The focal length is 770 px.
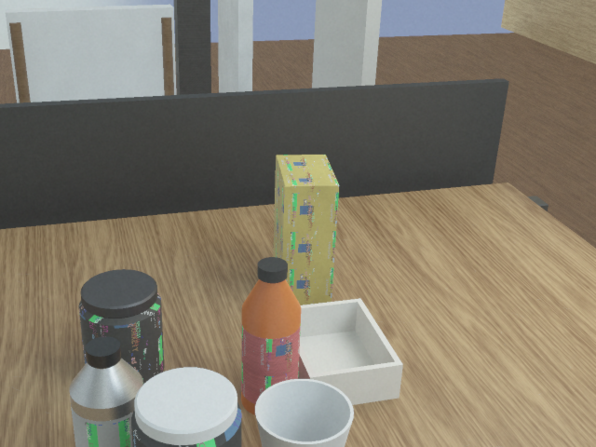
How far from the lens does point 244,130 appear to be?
129.0 cm

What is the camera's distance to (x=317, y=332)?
945 mm

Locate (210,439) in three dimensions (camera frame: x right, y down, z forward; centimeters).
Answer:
(-6.7, 16.7, 59.6)

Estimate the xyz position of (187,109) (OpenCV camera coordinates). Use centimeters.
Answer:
(-17.8, -18.4, 124.5)

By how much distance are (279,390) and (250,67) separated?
1.49 metres

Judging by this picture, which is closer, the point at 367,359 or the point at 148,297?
the point at 148,297

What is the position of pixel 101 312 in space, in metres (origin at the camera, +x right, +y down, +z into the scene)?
(-0.202, 0.091, 0.792)

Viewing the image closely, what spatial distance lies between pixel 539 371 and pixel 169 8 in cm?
149.4

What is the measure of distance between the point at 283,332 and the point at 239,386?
0.410 feet

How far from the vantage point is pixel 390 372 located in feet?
2.72

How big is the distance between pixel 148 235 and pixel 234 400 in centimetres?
59.5

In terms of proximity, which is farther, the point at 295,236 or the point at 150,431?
the point at 295,236

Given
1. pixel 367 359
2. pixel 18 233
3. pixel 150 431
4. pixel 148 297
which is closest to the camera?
pixel 150 431

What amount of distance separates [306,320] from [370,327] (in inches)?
3.13

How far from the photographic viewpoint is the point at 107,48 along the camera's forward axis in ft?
6.66

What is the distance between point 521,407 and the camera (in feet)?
2.77

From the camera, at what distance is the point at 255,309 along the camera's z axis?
765mm

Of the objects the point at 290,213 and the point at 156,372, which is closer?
the point at 156,372

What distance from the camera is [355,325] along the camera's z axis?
95.5 cm

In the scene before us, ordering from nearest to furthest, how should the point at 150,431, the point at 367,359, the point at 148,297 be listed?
the point at 150,431 → the point at 148,297 → the point at 367,359

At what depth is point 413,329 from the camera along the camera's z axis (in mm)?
972

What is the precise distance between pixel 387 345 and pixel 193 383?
0.954ft

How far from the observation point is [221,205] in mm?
1338
